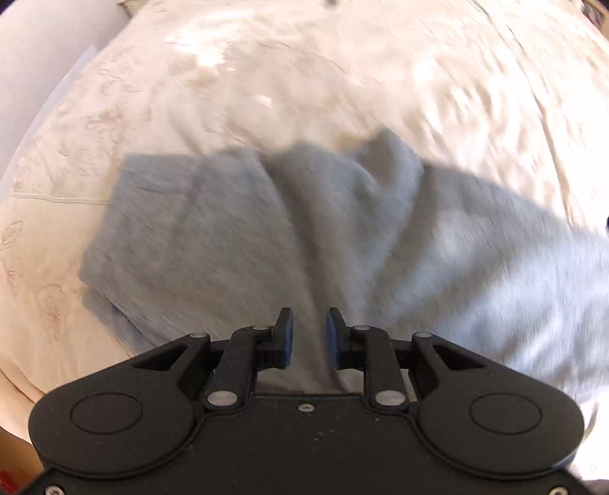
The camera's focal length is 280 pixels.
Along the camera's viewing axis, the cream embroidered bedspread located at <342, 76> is 30 centimetres out.
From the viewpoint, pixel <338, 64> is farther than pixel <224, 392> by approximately 25 centimetres.
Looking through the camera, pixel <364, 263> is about 22 centimetres away.
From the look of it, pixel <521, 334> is 20 centimetres from the camera.
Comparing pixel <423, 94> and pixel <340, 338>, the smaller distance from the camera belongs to pixel <340, 338>.
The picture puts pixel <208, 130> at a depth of 29 centimetres.
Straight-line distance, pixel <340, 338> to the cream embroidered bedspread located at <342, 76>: 32 centimetres.
